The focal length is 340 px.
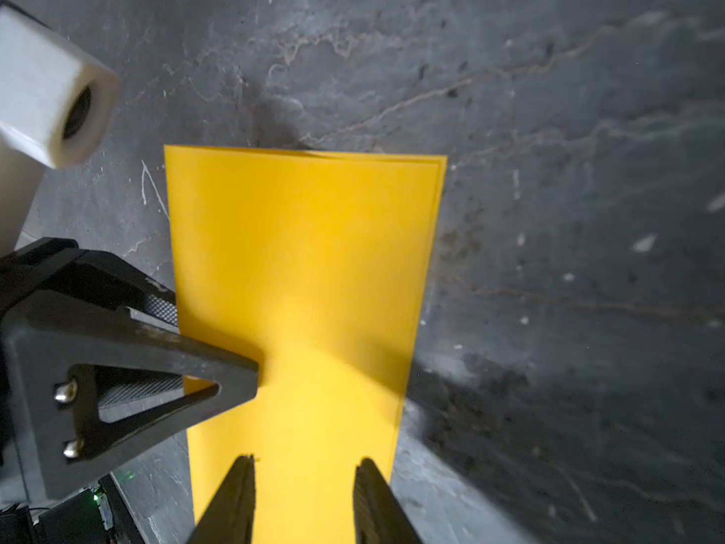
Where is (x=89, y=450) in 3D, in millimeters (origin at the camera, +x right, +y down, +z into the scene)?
(-94, 58, 100)

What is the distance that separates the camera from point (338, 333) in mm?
112

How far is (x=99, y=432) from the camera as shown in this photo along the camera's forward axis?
10.6cm

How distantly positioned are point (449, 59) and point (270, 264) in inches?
2.89

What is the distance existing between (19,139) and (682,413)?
162mm

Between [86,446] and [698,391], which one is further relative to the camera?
[86,446]

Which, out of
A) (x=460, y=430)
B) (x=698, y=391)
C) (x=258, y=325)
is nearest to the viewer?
(x=698, y=391)

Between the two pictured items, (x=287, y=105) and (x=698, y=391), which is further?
(x=287, y=105)

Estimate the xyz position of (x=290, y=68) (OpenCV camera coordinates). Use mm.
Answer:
(-25, -65, 113)

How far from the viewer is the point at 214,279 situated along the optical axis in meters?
0.12

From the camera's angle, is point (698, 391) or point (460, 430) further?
point (460, 430)

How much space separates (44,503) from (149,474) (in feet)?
0.68

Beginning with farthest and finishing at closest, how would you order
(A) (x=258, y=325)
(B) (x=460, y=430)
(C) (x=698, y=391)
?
(A) (x=258, y=325) → (B) (x=460, y=430) → (C) (x=698, y=391)

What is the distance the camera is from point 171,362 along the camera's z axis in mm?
104

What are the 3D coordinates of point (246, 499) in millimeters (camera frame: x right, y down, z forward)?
(-29, 52, 77)

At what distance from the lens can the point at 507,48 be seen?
8.0cm

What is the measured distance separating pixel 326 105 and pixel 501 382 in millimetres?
90

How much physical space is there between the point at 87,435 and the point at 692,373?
0.16 m

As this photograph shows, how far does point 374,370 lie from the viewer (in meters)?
0.11

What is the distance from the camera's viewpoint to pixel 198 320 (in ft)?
0.40

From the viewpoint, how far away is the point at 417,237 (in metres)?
0.10

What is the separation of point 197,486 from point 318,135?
0.15 m

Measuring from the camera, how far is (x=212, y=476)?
0.14m
